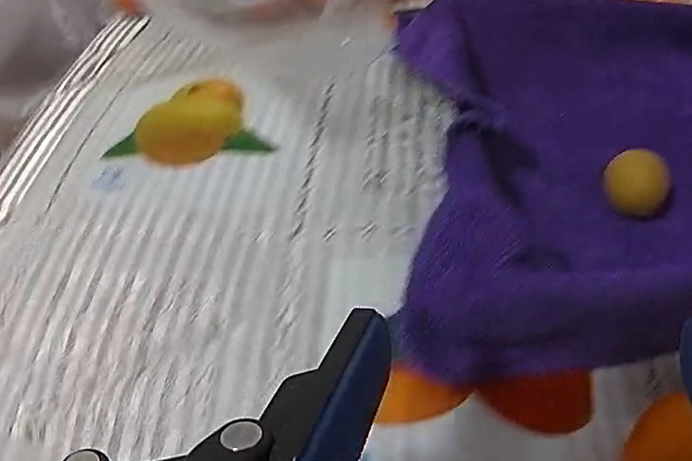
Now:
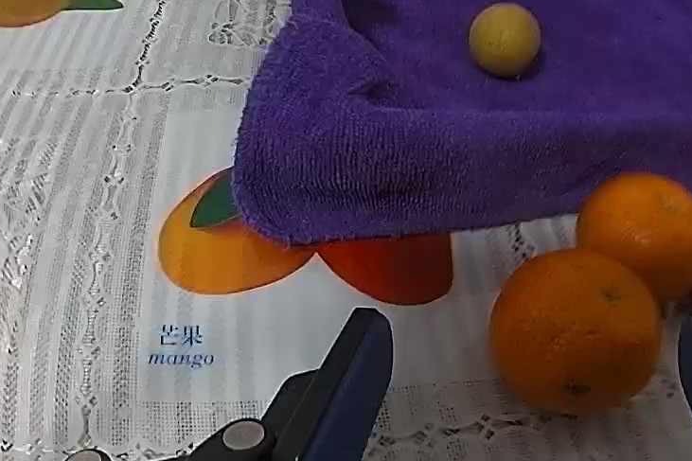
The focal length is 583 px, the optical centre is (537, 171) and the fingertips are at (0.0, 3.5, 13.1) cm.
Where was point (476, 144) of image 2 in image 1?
[616, 300]
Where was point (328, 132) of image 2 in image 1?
[485, 296]
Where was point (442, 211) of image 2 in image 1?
[585, 353]
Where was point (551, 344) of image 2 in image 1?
out of view
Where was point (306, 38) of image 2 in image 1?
[460, 213]
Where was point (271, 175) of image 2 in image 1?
[434, 328]
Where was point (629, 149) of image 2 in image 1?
out of view
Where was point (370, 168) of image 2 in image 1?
[523, 322]
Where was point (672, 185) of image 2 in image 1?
out of view
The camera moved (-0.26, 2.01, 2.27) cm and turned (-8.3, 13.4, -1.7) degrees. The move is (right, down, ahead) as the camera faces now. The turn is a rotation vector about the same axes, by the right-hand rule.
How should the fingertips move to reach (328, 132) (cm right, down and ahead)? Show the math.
In image 1: (485, 296)
Lens distortion: small
Corrected for the turn = (485, 296) rotated by (8.3, -13.4, 1.7) degrees = (342, 210)
Parallax in y = 210 - 132 = 78 px
Pixels from centre = 210 - 171 = 39 px
Depth = (focal length * move down - pixels from centre * move ahead) / parallax = (583 * 2.01 - 39 * 2.27) / 78 = (1171.83 - 88.53) / 78 = 1083.3 / 78 = 13.9 cm
Right of the camera: about -5.2 cm
Down from the camera: about -1.0 cm
Offset = (right, down, depth) - fingertips = (-5.2, -1.0, 13.9) - (0.0, 3.5, 13.1) = (-5.2, -4.5, 0.8) cm
Is that point where the fingertips would close? no
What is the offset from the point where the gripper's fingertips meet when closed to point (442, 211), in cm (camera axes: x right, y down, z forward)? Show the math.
In image 1: (585, 353)
Lens distortion: too large to triangulate
Estimated depth: about 15.8 cm
Right of the camera = (x - centre x) * depth / focal length = (442 - 537) * 15.8 / 583 = -2.6 cm
Down from the camera = (y - centre y) * depth / focal length = (211 - 171) * 15.8 / 583 = 1.1 cm
Offset = (right, down, depth) - fingertips = (-2.6, 1.1, 15.8) - (0.0, 3.5, 13.1) = (-2.6, -2.4, 2.7) cm
Is that point where the fingertips would close? no
